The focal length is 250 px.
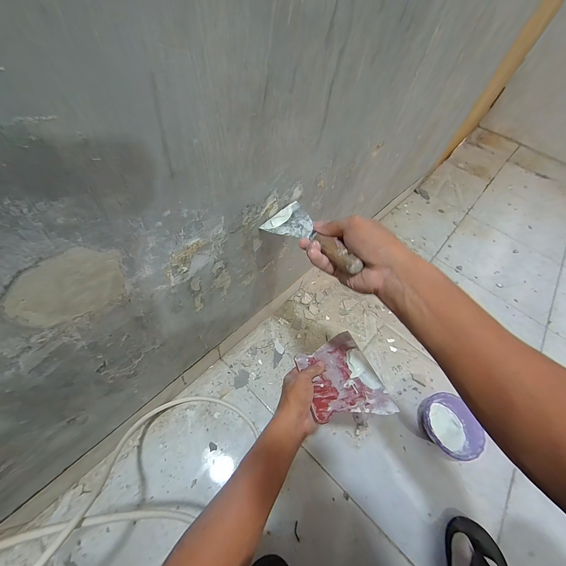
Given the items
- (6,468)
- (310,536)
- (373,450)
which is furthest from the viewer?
(373,450)

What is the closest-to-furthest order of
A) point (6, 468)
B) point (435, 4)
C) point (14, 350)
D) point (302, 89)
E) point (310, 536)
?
point (14, 350)
point (302, 89)
point (6, 468)
point (435, 4)
point (310, 536)

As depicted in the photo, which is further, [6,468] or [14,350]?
[6,468]

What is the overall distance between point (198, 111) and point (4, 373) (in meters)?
0.288

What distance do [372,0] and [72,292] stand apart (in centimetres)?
42.8

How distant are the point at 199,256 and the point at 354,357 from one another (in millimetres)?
318

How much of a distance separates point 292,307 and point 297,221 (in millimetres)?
416

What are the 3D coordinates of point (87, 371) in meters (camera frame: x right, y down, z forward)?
(-0.237, 0.107, 0.308)

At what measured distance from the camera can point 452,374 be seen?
251mm

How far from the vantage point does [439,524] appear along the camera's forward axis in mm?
495

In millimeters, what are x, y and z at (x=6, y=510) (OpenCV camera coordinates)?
(-396, 325, 364)

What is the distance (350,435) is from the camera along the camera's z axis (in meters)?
0.573

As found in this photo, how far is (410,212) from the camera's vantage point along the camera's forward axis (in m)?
1.110

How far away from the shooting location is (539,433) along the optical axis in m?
0.204

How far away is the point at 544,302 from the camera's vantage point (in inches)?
35.88

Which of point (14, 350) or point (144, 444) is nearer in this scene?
point (14, 350)

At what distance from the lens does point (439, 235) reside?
1.040 meters

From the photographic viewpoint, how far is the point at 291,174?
0.367 meters

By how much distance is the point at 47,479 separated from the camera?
0.390 meters

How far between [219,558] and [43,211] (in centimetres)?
36.1

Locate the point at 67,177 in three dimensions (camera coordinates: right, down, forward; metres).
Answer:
(-0.146, -0.071, 0.172)

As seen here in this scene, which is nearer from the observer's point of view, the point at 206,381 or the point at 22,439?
the point at 22,439

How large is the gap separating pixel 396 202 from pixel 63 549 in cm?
132.6
